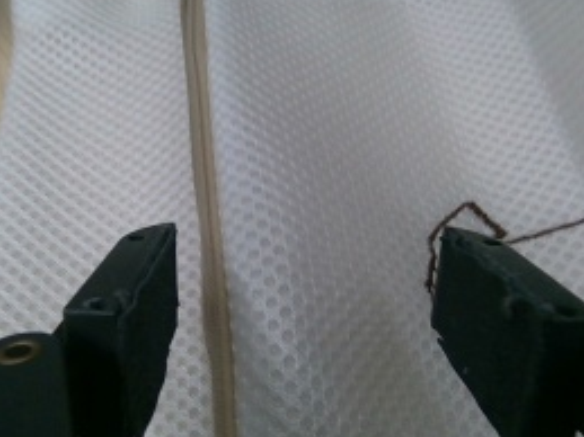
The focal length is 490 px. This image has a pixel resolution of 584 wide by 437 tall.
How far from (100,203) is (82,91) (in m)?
0.04

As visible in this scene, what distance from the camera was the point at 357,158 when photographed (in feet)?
0.49

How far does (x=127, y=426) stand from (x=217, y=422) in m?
0.05

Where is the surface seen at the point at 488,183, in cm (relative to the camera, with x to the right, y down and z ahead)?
(6.1, -1.1, 15.7)

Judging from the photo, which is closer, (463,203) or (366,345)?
(366,345)

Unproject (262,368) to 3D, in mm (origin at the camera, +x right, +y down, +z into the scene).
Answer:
(-7, 35, 115)

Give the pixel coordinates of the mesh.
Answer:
[368,97]

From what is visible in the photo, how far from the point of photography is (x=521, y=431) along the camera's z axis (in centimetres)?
7.3

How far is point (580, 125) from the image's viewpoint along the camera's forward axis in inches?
6.68

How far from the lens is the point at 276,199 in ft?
0.43

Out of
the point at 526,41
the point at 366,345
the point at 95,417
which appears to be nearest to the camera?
the point at 95,417

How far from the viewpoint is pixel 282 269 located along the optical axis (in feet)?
0.41

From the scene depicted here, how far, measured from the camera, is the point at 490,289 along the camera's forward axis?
0.269ft

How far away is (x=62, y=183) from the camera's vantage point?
0.14 meters

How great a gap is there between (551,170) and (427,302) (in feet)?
0.21

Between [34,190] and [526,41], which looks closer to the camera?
[34,190]

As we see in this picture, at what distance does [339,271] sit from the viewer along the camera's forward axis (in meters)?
0.13

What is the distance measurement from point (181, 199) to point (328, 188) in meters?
0.04
